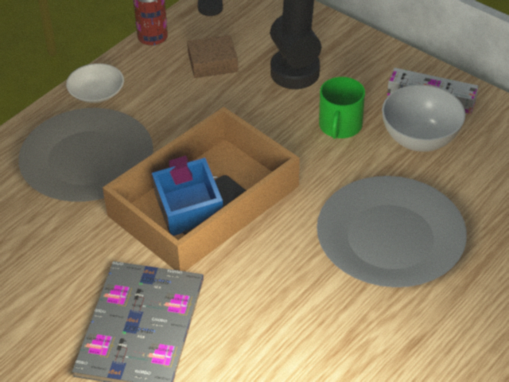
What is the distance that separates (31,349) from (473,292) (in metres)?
0.753

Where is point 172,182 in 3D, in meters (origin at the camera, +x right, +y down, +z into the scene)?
(-0.150, -0.015, 2.051)

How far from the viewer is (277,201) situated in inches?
82.03

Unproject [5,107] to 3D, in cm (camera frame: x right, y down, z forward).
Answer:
(-75.4, -25.4, 340.4)

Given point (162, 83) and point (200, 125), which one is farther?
point (162, 83)

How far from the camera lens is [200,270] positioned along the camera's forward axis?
197.4 centimetres

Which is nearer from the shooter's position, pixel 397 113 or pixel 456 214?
pixel 456 214

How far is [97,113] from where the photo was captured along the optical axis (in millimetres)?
2239

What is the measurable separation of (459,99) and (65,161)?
780 mm

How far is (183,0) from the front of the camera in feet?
8.255

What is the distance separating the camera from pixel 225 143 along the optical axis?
219.0 cm

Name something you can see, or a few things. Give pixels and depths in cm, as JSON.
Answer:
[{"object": "cube", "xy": [180, 170], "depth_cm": 202.1}]

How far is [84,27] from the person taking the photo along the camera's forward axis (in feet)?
12.031

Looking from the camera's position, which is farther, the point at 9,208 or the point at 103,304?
the point at 9,208

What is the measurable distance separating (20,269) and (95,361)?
0.853 ft

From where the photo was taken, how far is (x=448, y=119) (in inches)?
86.44

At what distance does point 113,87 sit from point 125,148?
0.184 m

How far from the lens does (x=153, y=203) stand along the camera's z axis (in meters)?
2.083
